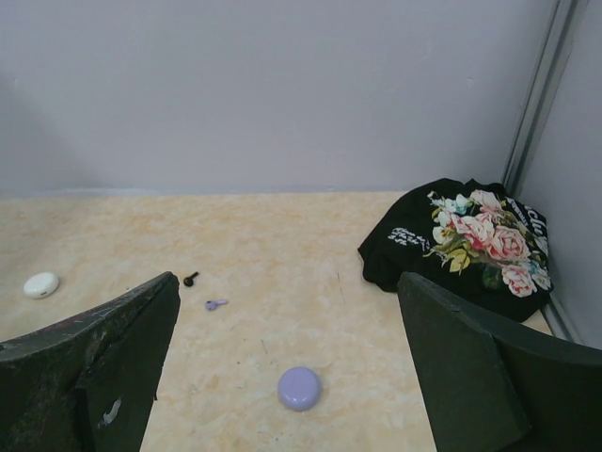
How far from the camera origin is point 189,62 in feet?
2.105

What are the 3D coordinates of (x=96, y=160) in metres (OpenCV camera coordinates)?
(-0.444, -0.149, 0.794)

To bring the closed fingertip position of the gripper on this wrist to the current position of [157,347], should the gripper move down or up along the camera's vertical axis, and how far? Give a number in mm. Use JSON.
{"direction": "down", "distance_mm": 21}

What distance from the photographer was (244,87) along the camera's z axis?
66.1 cm

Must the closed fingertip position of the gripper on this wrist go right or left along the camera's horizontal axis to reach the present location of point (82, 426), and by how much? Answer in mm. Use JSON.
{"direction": "left", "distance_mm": 45}

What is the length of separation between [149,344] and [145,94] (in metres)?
0.683

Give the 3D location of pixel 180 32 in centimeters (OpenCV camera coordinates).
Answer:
(-20.2, -32.9, 61.2)

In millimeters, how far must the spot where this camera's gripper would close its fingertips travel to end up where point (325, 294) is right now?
412

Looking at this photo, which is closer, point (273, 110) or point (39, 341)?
point (39, 341)

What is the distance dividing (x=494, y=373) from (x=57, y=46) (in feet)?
2.692

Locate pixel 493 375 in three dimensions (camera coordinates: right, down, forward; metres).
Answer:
(0.042, 0.032, 0.080)

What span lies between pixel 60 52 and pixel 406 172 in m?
0.679

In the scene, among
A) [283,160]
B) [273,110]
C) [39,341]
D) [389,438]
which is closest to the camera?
[39,341]

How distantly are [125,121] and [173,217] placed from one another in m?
0.211

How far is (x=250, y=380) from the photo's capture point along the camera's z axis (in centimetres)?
45.2

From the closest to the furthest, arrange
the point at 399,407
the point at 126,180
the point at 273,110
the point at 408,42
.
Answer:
the point at 399,407, the point at 408,42, the point at 273,110, the point at 126,180

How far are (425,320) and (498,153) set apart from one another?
68.1 centimetres

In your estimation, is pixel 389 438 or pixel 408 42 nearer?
pixel 389 438

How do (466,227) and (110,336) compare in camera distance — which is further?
(466,227)

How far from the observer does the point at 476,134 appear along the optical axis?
26.42 inches

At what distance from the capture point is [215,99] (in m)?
0.680

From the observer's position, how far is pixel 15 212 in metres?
0.804

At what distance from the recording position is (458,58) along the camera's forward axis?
59.5 centimetres

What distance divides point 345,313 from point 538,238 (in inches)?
12.87

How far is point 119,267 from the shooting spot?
2.082 feet

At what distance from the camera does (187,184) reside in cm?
80.7

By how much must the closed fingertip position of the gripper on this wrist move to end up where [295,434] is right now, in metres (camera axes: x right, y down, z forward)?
(-0.002, 0.203, 0.250)
